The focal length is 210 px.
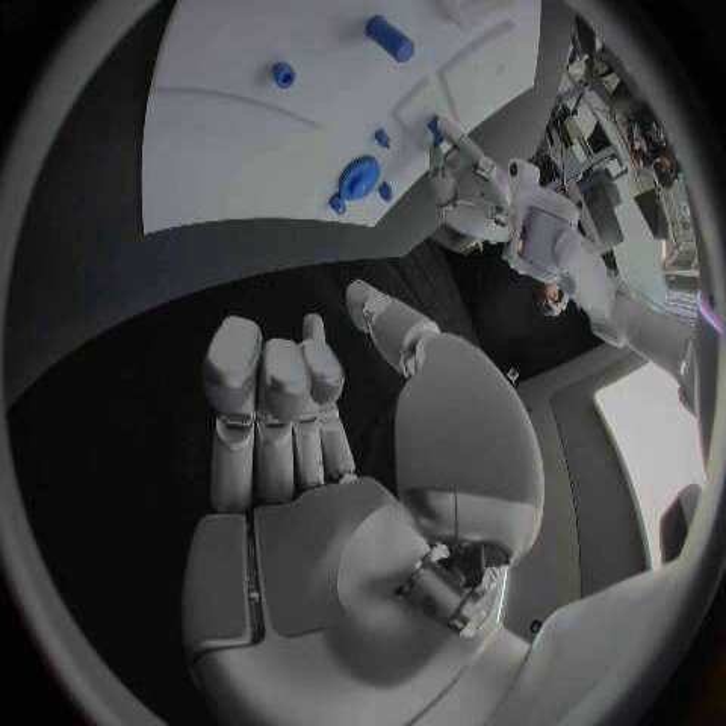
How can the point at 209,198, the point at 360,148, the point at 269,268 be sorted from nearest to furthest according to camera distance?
the point at 209,198 < the point at 360,148 < the point at 269,268

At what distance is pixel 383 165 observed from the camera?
0.775 feet

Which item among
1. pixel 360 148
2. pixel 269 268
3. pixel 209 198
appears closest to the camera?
pixel 209 198

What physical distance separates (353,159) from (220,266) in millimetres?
205

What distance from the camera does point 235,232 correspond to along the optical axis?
198 millimetres

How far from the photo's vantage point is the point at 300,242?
31.4cm

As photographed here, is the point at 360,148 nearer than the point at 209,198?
No

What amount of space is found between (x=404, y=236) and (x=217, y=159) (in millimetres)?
588

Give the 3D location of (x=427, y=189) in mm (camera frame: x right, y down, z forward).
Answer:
(156, -303, 375)

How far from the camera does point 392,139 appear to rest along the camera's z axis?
0.20m

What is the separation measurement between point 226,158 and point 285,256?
0.687 ft

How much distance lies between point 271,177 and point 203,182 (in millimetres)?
69

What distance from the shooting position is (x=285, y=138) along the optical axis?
0.433ft

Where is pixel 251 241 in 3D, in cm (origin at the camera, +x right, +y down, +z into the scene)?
(-13.9, -12.8, 23.3)

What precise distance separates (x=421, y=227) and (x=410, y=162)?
0.38 m

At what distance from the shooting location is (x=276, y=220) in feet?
0.75

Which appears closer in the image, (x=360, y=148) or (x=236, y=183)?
(x=236, y=183)

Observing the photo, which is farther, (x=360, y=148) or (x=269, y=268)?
(x=269, y=268)

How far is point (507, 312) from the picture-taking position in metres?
2.82

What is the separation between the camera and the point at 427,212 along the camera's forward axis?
1.637 ft

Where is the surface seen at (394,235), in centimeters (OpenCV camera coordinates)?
(10.6, -28.8, 53.4)

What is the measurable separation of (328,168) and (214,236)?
0.478ft

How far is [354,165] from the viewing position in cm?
20.2
